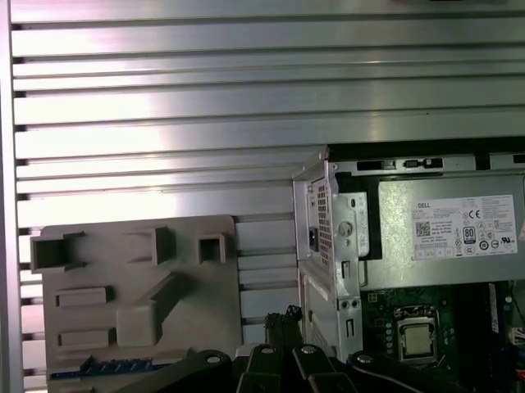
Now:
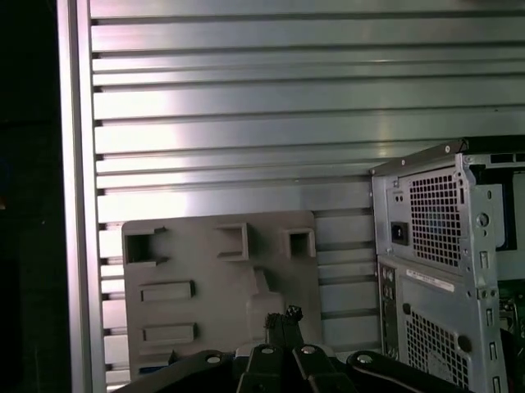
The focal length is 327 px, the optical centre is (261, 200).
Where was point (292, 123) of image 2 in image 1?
[213, 127]
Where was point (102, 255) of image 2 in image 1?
[21, 260]
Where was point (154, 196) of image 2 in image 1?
[75, 201]
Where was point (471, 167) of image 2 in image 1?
[336, 175]
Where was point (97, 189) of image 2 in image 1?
[17, 194]
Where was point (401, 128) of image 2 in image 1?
[325, 132]
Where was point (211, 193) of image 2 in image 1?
[131, 198]
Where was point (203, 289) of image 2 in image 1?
[121, 294]
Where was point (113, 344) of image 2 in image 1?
[31, 349]
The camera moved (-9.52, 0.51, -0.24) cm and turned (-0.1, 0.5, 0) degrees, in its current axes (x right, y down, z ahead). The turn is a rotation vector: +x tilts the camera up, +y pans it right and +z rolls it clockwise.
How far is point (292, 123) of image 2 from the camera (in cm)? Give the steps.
Same point in image 1: (213, 127)
Lens distortion: small
Without the rotation = (213, 127) rotated by (0.1, -0.5, 0) degrees = (210, 126)
Shift in x = 210 - 292 = -82 px
Pixels from centre = 210 - 261 = -51 px
Depth = (focal length * move right - pixels from centre * move ahead) / shift = (327 * (-9.52) - (-51) * (-0.24)) / (-82) = (-3113.04 - 12.24) / (-82) = -3125.28 / (-82) = 38.1 cm
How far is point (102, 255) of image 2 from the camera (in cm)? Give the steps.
Same point in image 1: (21, 260)
Lens distortion: small
Without the rotation = (21, 260) rotated by (0.1, -0.5, 0) degrees = (17, 260)
Shift in x = 17 - 102 = -85 px
Pixels from centre = 17 - 261 = -244 px
Depth = (focal length * move right - pixels from centre * move ahead) / shift = (327 * (-9.52) - (-244) * (-0.24)) / (-85) = (-3113.04 - 58.56) / (-85) = -3171.6 / (-85) = 37.3 cm
